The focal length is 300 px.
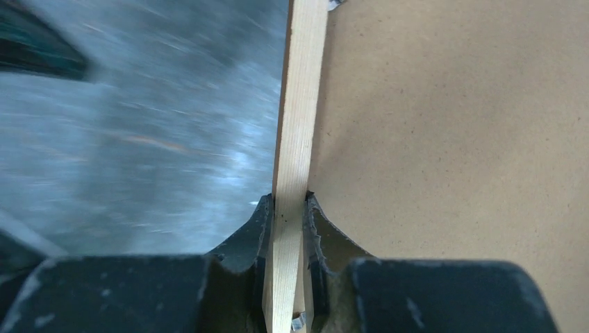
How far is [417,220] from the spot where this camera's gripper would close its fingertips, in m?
0.077

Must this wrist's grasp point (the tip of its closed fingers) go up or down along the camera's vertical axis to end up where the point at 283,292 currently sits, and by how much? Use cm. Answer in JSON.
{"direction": "down", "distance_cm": 4.4}

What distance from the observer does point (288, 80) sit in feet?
0.387

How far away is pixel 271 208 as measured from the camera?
12.3cm

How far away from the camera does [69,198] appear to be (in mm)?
299

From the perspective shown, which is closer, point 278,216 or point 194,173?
point 278,216

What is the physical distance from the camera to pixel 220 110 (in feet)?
0.843

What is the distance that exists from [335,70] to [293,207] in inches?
2.61

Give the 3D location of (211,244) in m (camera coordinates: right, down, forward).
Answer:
(-0.077, 0.073, 0.285)

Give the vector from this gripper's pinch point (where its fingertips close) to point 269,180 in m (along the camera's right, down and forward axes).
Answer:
(-0.019, -0.005, 0.113)

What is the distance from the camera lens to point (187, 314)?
32 millimetres

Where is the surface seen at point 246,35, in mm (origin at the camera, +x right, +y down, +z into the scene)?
(-37, -107, 241)

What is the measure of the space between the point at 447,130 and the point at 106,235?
319 millimetres

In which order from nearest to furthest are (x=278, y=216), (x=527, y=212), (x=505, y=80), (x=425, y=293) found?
(x=425, y=293)
(x=278, y=216)
(x=505, y=80)
(x=527, y=212)

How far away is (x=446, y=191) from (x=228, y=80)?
18.4 centimetres

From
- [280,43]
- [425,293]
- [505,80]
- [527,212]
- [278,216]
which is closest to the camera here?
[425,293]

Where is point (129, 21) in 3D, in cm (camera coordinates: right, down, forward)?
(-13.9, -12.4, 25.3)

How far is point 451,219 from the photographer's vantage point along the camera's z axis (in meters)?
0.175

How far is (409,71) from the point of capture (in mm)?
147

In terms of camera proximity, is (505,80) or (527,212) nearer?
(505,80)

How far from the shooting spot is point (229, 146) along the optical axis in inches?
10.32

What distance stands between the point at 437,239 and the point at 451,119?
0.071m

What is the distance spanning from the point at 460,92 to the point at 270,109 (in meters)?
0.143

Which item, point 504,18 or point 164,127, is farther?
point 164,127

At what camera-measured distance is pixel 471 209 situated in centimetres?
17.5

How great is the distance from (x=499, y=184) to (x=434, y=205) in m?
0.041

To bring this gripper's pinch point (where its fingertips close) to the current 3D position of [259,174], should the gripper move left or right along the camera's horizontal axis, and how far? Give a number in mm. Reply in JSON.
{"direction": "left", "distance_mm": 28}
